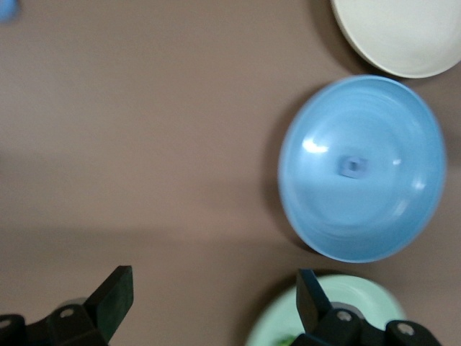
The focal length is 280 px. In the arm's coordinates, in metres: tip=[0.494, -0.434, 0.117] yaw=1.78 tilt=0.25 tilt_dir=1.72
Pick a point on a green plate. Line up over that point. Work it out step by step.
Green plate: pixel (279, 324)
Going straight down, the gripper lands at: (193, 225)
Error right in the picture ≈ 0.092 m
Error up in the picture ≈ -0.121 m
Picture right, in the arm's axes = (cos(yaw), sin(yaw)) = (cos(1.78), sin(1.78)) = (-0.208, 0.978)
Picture up, in the arm's axes = (-sin(yaw), cos(yaw)) = (-0.978, -0.208)
Move = error right · picture right + error up · picture up = 0.092 · (-0.208, 0.978) + (-0.121) · (-0.978, -0.208) = (0.099, 0.115) m
New position = tip + move = (0.494, -0.434) + (0.099, 0.115) = (0.593, -0.319) m
Length of the move = √(0.099² + 0.115²) = 0.152 m
Lined up before the move (within 0.02 m)? 0.152 ≥ 0.02, so no
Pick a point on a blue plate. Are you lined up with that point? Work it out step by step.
Blue plate: pixel (362, 163)
Going straight down, the gripper lands at: (193, 225)
Error right in the picture ≈ 0.195 m
Error up in the picture ≈ 0.058 m
Picture right, in the arm's axes = (cos(yaw), sin(yaw)) = (cos(1.78), sin(1.78)) = (-0.208, 0.978)
Picture up, in the arm's axes = (-sin(yaw), cos(yaw)) = (-0.978, -0.208)
Move = error right · picture right + error up · picture up = 0.195 · (-0.208, 0.978) + 0.058 · (-0.978, -0.208) = (-0.097, 0.179) m
New position = tip + move = (0.494, -0.434) + (-0.097, 0.179) = (0.397, -0.255) m
Length of the move = √((-0.097)² + 0.179²) = 0.204 m
Lined up (within 0.02 m)? 0.204 ≥ 0.02, so no
